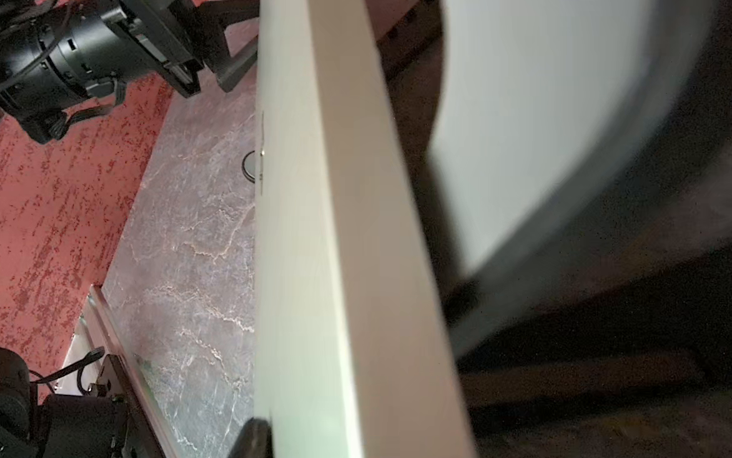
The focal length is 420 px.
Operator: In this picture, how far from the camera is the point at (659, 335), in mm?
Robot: The depth is 130 millimetres.
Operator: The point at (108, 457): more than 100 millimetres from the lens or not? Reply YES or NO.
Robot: YES.
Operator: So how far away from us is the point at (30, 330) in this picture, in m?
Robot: I'd estimate 0.558 metres.
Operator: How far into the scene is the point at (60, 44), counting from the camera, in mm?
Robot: Around 235 millimetres.
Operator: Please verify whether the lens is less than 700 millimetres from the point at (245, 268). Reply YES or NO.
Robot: YES.
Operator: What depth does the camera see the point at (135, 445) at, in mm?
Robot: 319 millimetres, roughly.
